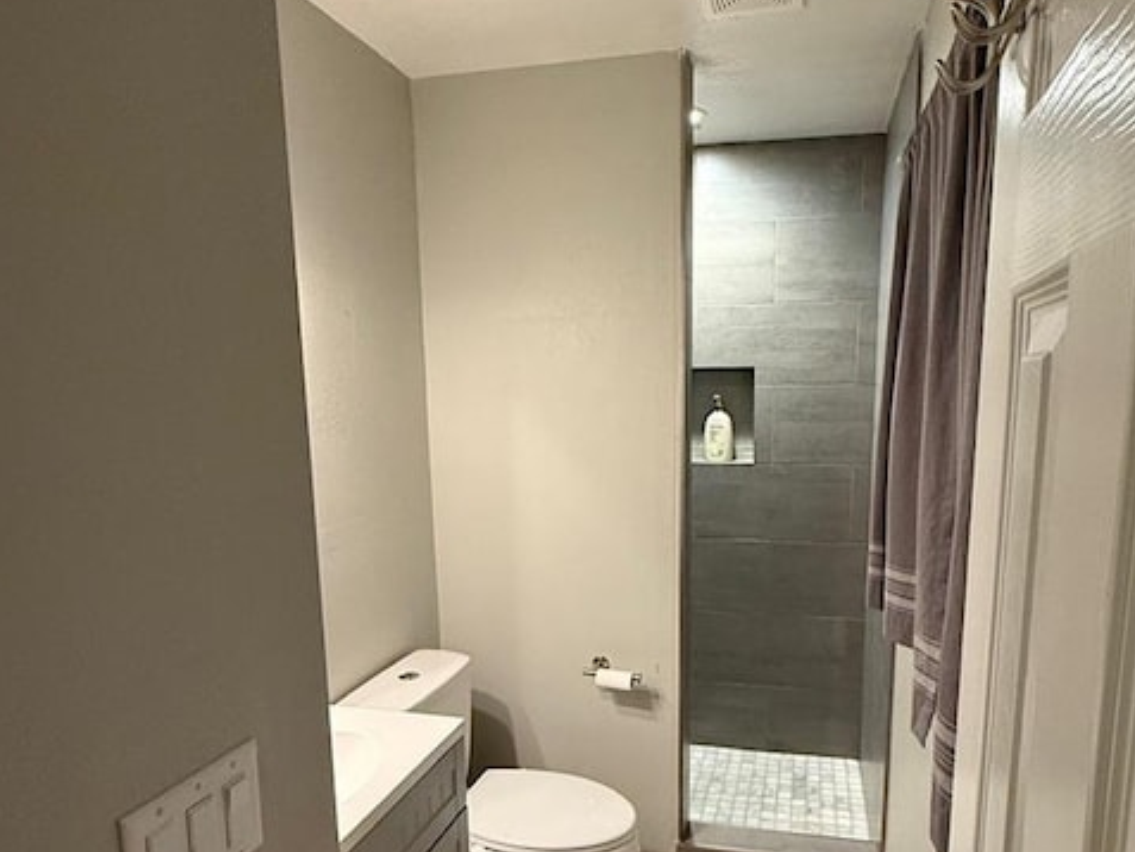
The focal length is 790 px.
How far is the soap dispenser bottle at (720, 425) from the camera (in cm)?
307.4
